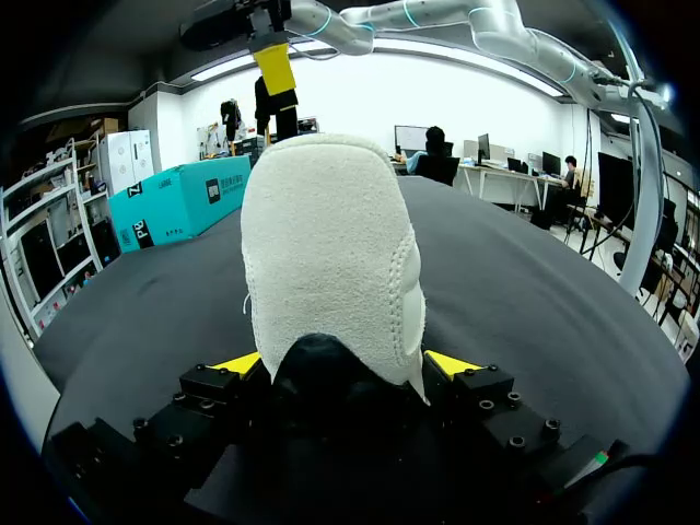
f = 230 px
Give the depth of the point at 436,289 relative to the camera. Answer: 7.7 inches.
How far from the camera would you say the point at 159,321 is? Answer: 6.7 inches.
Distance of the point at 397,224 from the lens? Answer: 2.9 inches.
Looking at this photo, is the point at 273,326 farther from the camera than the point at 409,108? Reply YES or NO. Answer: NO.
